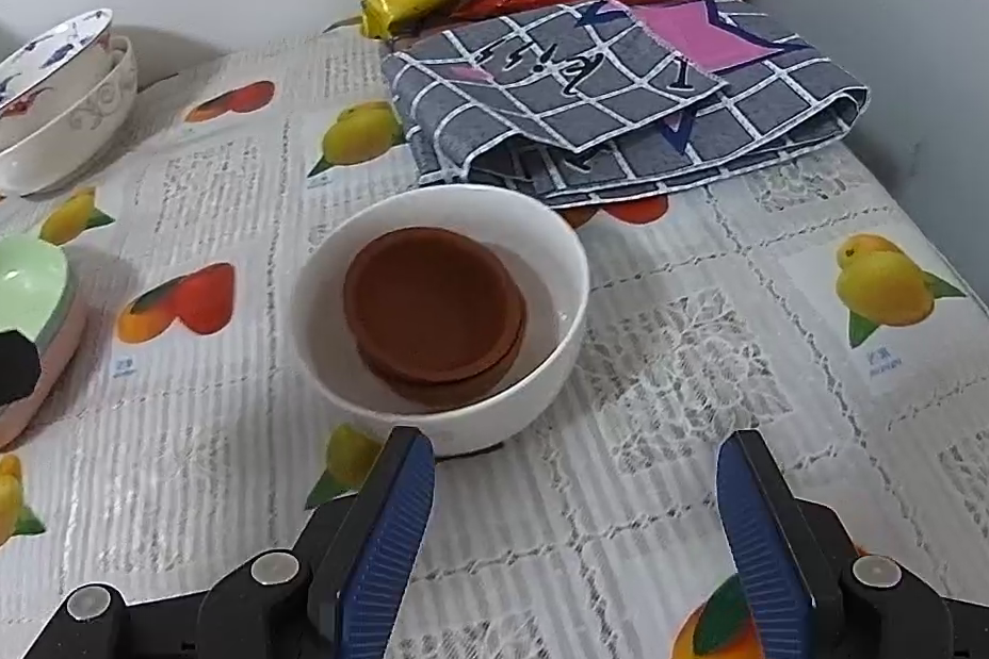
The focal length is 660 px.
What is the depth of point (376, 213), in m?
0.284
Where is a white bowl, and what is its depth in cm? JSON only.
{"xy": [530, 235], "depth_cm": 27.9}
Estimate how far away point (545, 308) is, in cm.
26.7
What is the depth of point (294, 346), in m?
0.230
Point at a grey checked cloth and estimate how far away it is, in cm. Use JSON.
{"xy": [601, 100], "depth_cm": 38.0}
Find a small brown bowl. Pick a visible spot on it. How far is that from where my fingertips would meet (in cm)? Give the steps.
Where the fingertips would meet: at (582, 458), depth ≈ 12.9 cm
Small brown bowl: at (435, 312), depth ≈ 26.1 cm
Ahead = object depth - fingertip depth = 26.1 - 12.9 = 13.2 cm
Right of the fingertips ≈ -5.8 cm
Down from the fingertips ≈ -2.2 cm
Distance = √(ahead² + right² + down²) = √(13.2² + (-5.8)² + (-2.2)²) = 14.6 cm
